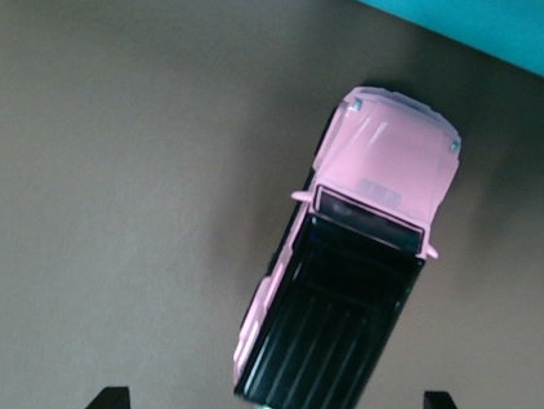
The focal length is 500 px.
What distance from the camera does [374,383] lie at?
0.727 ft

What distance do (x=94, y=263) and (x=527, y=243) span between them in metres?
0.19

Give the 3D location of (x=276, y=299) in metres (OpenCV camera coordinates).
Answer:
(0.002, 0.032, 0.168)

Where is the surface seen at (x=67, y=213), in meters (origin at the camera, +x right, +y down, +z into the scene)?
(-0.087, 0.004, 0.220)

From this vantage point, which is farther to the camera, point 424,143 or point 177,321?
point 177,321

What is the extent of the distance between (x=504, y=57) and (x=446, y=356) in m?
0.13

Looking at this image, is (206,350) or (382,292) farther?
(206,350)

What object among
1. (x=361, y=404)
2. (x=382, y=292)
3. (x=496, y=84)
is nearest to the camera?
(x=382, y=292)

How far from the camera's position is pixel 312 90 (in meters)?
0.21

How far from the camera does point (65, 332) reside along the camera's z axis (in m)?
0.23

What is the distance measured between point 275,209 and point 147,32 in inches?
3.48

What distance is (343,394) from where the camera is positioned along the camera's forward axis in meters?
0.17

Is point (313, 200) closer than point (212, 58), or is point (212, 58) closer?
point (313, 200)

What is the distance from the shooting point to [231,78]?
0.683ft

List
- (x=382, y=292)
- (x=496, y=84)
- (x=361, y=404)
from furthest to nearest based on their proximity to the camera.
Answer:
(x=361, y=404)
(x=496, y=84)
(x=382, y=292)

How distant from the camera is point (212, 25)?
206 millimetres

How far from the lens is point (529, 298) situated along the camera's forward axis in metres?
0.21

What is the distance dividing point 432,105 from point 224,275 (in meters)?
0.11

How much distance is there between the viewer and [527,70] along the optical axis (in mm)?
200

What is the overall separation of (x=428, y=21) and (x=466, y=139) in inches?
2.05

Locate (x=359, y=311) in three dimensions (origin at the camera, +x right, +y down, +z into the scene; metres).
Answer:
(0.030, 0.036, 0.166)

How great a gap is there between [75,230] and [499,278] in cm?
18.6

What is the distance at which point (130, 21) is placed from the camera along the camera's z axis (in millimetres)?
208
